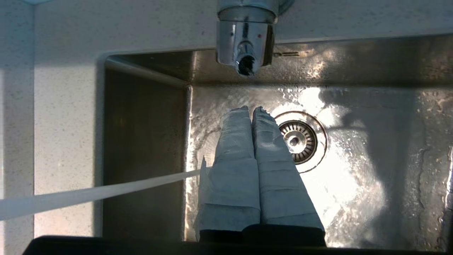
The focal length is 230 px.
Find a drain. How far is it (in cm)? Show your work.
Location: (302, 130)
Edges: (293, 111), (317, 164)
Size in the image = sqrt((317 - 293)^2 + (164 - 111)^2) = 58 px
Physical size ≈ 11.2 cm
Depth = focal length * physical size / size in the image = 230 * 11.2 / 58 = 44.4 cm
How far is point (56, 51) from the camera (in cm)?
35.7
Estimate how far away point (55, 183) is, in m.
0.360
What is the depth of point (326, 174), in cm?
43.1
